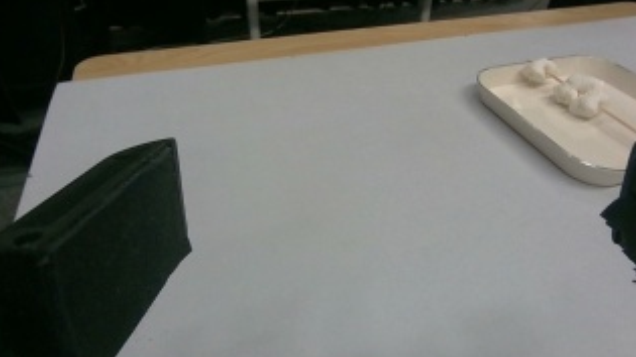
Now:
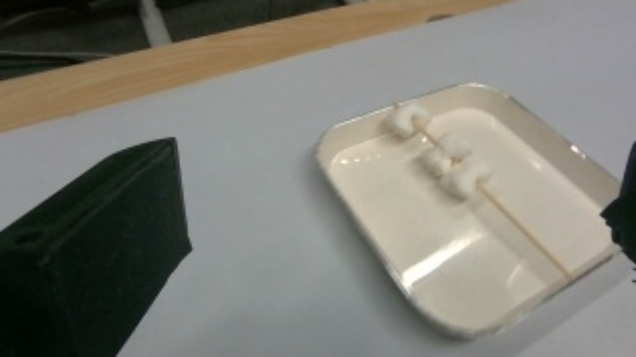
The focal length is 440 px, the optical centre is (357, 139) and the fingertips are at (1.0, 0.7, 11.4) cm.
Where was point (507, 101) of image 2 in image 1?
[614, 67]
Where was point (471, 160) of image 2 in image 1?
[593, 91]
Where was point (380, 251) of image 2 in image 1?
[541, 132]
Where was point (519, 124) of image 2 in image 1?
[625, 83]
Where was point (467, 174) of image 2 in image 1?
[592, 98]
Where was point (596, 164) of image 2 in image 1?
out of view
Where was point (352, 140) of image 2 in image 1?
[499, 82]
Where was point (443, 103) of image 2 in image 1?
[564, 68]
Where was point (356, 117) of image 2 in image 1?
[501, 67]
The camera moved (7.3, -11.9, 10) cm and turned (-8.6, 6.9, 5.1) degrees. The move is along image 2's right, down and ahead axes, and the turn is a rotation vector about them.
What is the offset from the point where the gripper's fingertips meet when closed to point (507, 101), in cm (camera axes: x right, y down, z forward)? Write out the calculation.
In image 1: (614, 67)
Lens distortion: small
Without the rotation = (614, 67) rotated by (8.6, -6.9, -5.1) degrees = (546, -17)
Disparity in y = -17 - 101 = -118 px
Pixels from centre = -17 - 139 = -156 px
Depth = (focal length * move down - pixels from centre * move ahead) / disparity = (440 * (-11.9) - (-156) * 10) / (-118) = (-5236 - (-1560)) / (-118) = -3676 / (-118) = 31.2 cm
Right of the camera = (x - centre x) * depth / focal length = (507 - 357) * 31.2 / 440 = 10.6 cm
Down from the camera = (y - centre y) * depth / focal length = (101 - 139) * 31.2 / 440 = -2.7 cm
Offset = (right, down, depth) - fingertips = (10.6, -2.7, 31.2) - (1.0, 0.7, 11.4) = (9.6, -3.4, 19.8) cm
Between the fingers? no
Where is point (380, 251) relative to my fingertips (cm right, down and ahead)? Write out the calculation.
In image 1: (541, 132)
Lens distortion: small
Without the rotation = (541, 132) rotated by (8.6, -6.9, -5.1) degrees = (480, 53)
Disparity in y = 53 - 251 = -198 px
Pixels from centre = 53 - 139 = -86 px
Depth = (focal length * move down - pixels from centre * move ahead) / disparity = (440 * (-11.9) - (-86) * 10) / (-198) = (-5236 - (-860)) / (-198) = -4376 / (-198) = 22.1 cm
Right of the camera = (x - centre x) * depth / focal length = (380 - 357) * 22.1 / 440 = 1.2 cm
Down from the camera = (y - centre y) * depth / focal length = (251 - 139) * 22.1 / 440 = 5.6 cm
Offset = (right, down, depth) - fingertips = (1.2, 5.6, 22.1) - (1.0, 0.7, 11.4) = (0.2, 4.9, 10.7) cm
Between the fingers? no
